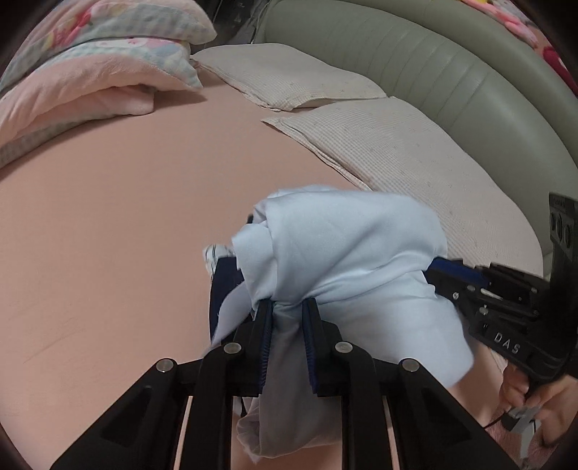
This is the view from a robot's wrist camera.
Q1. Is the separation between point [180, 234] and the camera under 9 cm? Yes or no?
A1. No.

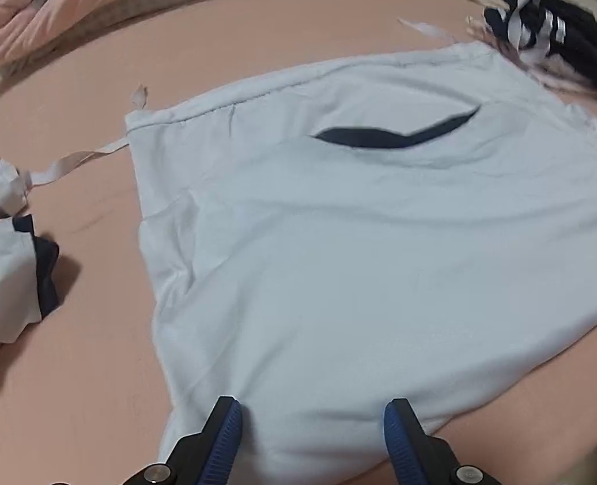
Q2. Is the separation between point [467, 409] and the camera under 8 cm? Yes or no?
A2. No.

